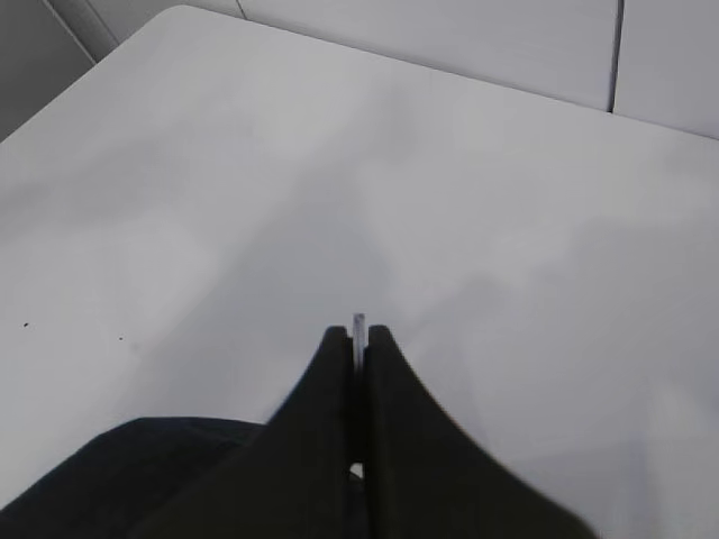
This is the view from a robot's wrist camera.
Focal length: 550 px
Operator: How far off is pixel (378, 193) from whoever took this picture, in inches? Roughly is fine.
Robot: approx. 15 inches
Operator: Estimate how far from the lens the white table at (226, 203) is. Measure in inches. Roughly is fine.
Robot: approx. 17 inches
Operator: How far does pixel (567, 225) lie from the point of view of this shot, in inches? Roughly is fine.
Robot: approx. 13 inches
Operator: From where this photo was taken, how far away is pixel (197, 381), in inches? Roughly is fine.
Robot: approx. 14 inches
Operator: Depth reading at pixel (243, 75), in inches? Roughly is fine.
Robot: approx. 21 inches
